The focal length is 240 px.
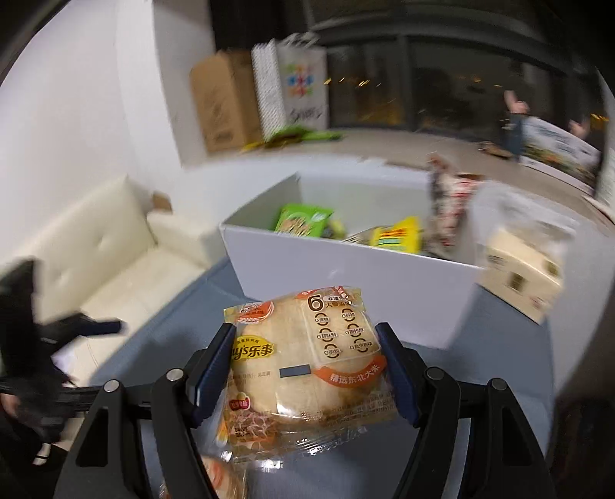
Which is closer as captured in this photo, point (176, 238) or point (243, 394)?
point (243, 394)

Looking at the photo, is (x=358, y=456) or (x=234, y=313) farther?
(x=358, y=456)

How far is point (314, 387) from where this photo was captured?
86mm

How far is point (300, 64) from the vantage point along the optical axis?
2.141 ft

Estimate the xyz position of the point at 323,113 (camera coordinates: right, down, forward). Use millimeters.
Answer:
(91, -662, 869)

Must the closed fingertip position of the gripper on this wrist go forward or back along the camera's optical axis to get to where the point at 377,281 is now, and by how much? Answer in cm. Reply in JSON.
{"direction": "forward", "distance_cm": 7.9}

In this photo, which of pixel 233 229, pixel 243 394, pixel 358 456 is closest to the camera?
pixel 243 394

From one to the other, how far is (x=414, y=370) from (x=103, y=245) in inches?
51.99

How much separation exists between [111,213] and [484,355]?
1.410 meters

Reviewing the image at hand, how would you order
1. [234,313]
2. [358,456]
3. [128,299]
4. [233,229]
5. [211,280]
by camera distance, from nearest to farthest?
[234,313] < [358,456] < [233,229] < [211,280] < [128,299]

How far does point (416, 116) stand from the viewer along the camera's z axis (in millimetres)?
703

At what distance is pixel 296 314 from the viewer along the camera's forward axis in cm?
11.8

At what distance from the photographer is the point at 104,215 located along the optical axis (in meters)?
0.852

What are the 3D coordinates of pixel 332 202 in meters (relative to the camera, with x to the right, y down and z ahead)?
(0.053, -0.113, 0.408)

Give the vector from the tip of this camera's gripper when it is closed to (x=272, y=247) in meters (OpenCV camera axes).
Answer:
(-0.033, -0.055, 0.118)

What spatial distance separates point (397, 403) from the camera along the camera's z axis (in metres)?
0.072

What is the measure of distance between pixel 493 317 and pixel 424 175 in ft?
0.880

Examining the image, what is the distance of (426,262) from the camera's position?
173mm

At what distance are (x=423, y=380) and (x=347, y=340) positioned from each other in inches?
1.65

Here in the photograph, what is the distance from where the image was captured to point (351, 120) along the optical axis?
0.877 meters

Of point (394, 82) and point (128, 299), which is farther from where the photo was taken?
point (128, 299)

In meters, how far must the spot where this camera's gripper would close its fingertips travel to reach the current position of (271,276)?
0.159

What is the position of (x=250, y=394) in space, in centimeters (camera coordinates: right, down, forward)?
(-2.2, 5.3, 8.6)

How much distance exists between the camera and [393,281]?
20.0 cm

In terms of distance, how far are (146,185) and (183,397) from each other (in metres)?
1.441

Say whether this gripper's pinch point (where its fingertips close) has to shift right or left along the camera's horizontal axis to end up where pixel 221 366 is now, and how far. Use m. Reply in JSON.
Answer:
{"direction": "left", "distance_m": 0.034}

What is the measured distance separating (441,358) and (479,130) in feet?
2.832
